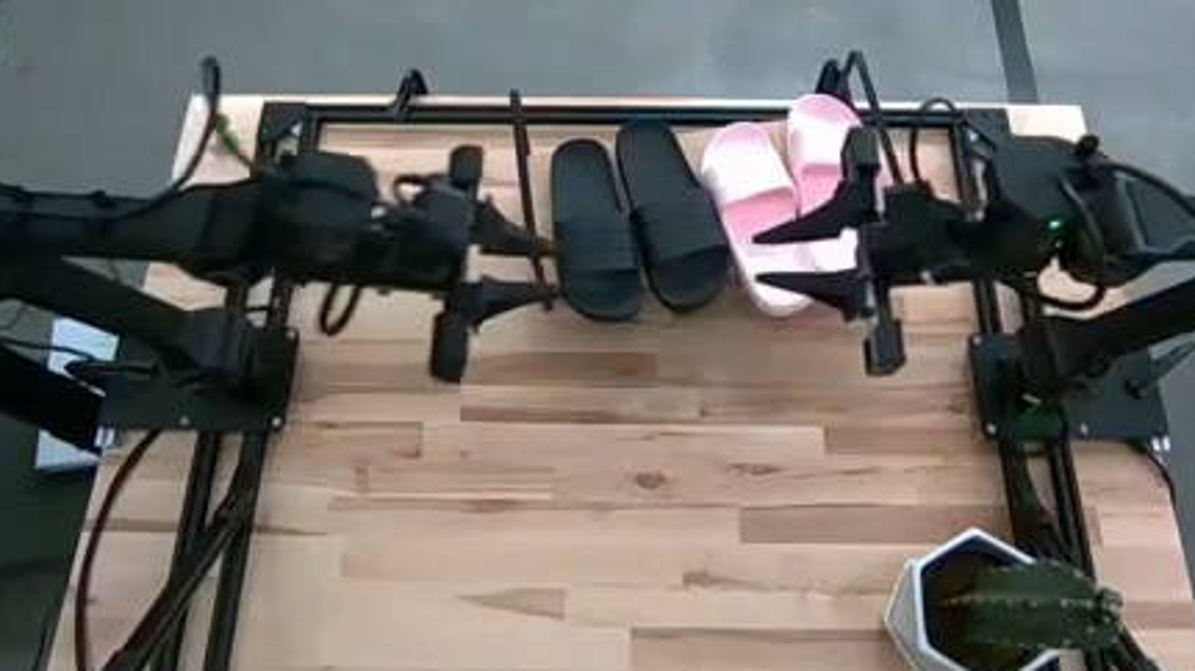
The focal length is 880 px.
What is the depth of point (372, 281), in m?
0.67
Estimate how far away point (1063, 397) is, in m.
0.91
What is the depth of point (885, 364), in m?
0.60
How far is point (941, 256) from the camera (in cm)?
57.2
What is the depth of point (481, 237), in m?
0.72
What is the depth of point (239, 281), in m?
0.65
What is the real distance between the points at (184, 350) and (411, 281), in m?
0.35
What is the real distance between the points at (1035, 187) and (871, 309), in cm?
13.9
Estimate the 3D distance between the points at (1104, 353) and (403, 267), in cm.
67.7
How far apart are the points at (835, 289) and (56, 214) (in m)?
0.57
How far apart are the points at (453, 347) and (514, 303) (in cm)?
8.1
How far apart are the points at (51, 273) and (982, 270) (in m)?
0.76
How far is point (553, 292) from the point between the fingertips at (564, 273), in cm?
2.4
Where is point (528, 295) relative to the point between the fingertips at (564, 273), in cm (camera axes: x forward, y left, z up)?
-2.6, 2.7, -1.7
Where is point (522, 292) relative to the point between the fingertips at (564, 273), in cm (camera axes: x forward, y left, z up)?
-2.8, 3.1, -1.5
